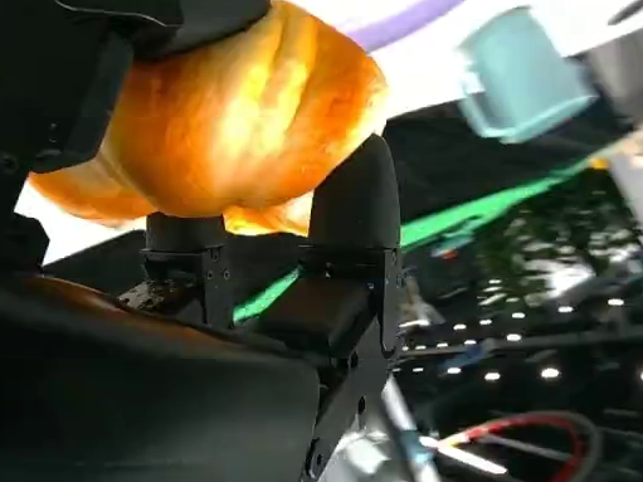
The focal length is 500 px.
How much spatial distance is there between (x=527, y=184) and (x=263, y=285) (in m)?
0.56

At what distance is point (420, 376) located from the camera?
4.86 metres

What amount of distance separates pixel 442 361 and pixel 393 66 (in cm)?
482.5

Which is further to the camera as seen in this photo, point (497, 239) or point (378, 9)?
point (497, 239)

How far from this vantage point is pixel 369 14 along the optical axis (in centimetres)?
29.6

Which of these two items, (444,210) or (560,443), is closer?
(444,210)

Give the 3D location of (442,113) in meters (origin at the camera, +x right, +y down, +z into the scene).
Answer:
(0.233, -0.246, 0.950)

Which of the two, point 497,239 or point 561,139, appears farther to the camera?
point 497,239

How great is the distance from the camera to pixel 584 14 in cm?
51.3

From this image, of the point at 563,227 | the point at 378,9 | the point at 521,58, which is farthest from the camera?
the point at 563,227

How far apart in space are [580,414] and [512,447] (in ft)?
2.20

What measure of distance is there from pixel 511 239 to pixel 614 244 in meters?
0.79

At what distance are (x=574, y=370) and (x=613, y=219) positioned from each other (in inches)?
57.96

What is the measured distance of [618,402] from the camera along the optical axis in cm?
422.7

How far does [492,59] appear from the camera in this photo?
1.375ft

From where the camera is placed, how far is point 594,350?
4.39 m

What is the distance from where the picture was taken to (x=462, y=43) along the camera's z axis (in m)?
0.44

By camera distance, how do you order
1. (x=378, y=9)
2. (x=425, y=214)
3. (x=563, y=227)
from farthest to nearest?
(x=563, y=227)
(x=425, y=214)
(x=378, y=9)

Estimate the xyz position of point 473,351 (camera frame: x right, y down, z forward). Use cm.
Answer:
(150.4, 109.6, 484.7)

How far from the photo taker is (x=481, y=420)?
463.3cm

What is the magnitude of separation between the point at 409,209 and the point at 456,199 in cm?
9.8

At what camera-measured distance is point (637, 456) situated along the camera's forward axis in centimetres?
374.1

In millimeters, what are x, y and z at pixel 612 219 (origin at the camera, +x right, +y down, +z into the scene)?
(2316, -171, 3881)
